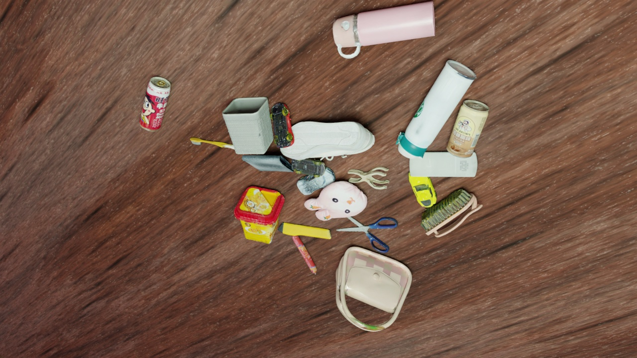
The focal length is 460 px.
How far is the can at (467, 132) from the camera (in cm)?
98.3
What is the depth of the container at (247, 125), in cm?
109.4
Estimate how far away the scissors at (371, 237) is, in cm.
121.6
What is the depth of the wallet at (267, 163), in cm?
113.4
